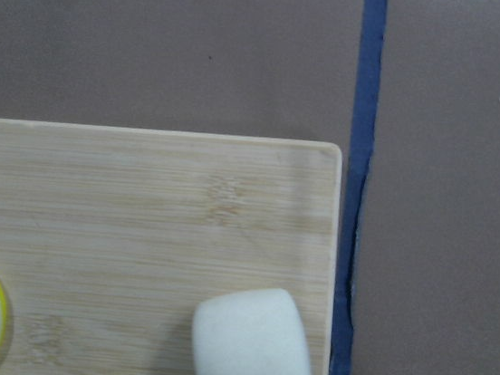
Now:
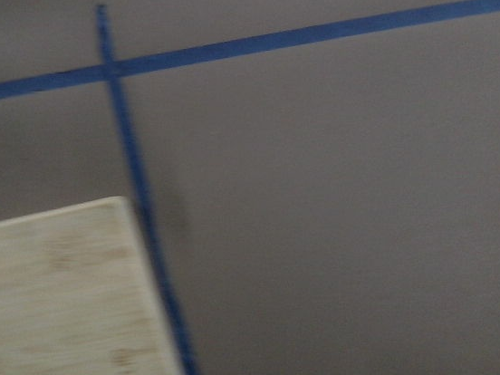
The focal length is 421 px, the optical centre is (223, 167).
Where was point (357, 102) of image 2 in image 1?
out of view
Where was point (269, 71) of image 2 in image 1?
out of view
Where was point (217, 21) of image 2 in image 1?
out of view
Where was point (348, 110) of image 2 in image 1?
out of view
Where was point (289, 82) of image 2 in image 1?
out of view
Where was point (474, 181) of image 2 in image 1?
out of view
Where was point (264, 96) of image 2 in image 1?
out of view
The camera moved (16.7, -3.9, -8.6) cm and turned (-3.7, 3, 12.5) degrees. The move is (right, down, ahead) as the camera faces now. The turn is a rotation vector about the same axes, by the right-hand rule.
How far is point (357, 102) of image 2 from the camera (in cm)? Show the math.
Match in image 1: out of view, so can't triangulate
Depth by eye ≈ 27.4 cm
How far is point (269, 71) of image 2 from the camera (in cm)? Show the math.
Match in image 1: out of view, so can't triangulate
Depth by eye ≈ 27.1 cm
